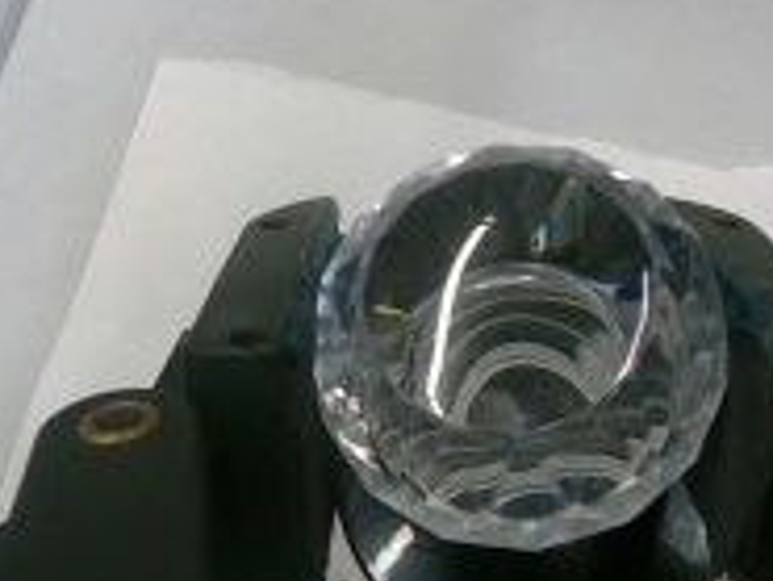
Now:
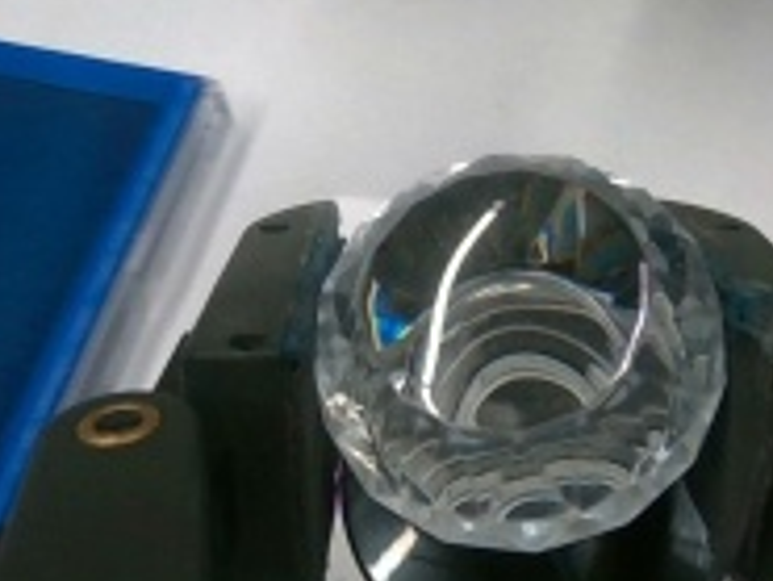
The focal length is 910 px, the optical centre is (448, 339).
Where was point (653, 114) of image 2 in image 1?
out of view
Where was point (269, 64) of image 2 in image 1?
out of view
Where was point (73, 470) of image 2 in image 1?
on the gripper
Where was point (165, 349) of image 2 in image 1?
out of view
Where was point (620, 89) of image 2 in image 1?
out of view
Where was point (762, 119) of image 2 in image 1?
out of view
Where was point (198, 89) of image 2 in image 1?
out of view
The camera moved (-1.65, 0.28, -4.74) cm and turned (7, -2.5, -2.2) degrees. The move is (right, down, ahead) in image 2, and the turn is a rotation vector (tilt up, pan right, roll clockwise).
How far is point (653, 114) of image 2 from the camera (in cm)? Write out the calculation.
Same point in image 1: out of view, so can't triangulate
Depth by eye ≈ 21.1 cm
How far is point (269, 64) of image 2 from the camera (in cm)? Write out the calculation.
Same point in image 1: out of view, so can't triangulate
Depth by eye ≈ 22.5 cm
